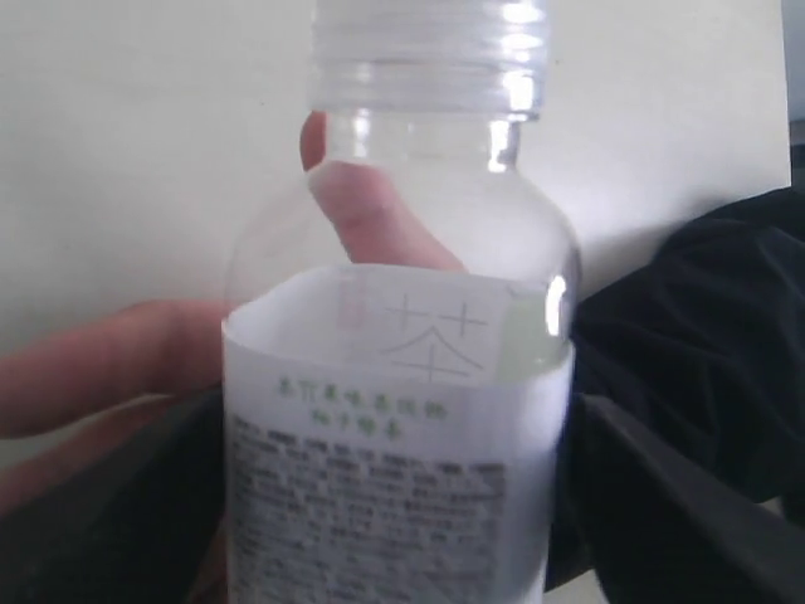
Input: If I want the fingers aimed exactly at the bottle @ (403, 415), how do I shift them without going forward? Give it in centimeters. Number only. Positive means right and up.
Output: [0, 2]
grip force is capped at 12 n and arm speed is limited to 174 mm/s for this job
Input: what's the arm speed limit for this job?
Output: 174 mm/s
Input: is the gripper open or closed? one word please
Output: open
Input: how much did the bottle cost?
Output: i can't tell the price from this photo.
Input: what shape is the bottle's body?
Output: it's roughly a cylinder with rounded shoulders that narrow to the neck.
